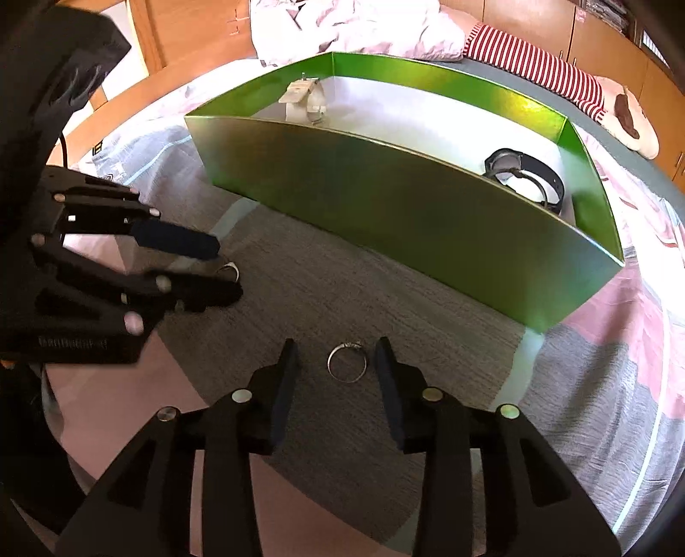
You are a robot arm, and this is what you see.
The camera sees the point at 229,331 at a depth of 0.134 metres.
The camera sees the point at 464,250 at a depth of 0.112 metres.
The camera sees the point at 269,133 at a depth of 0.119 metres.
